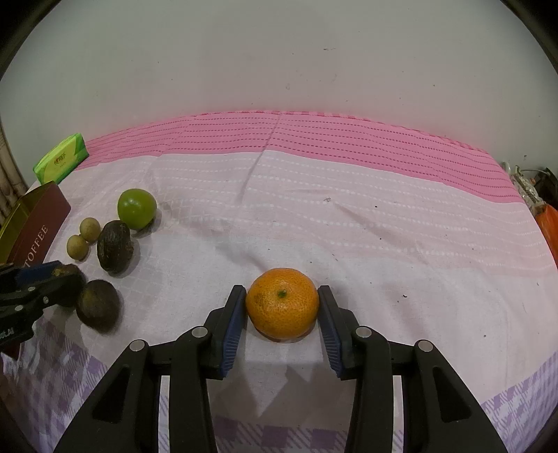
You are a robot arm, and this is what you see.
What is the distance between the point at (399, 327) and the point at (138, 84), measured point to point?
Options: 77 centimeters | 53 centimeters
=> 53 centimeters
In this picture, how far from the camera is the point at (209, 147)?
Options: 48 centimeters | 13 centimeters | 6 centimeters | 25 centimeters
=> 25 centimeters
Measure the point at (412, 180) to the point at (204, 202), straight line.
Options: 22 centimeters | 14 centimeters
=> 22 centimeters
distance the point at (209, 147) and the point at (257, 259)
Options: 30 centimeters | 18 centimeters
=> 18 centimeters
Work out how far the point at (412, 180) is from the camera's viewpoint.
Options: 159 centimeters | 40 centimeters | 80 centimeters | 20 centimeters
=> 20 centimeters
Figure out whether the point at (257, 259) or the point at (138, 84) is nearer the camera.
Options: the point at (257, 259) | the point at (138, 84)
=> the point at (257, 259)
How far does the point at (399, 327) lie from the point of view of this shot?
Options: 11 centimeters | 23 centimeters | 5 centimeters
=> 11 centimeters
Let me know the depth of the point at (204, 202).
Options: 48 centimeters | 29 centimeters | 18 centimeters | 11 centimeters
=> 18 centimeters
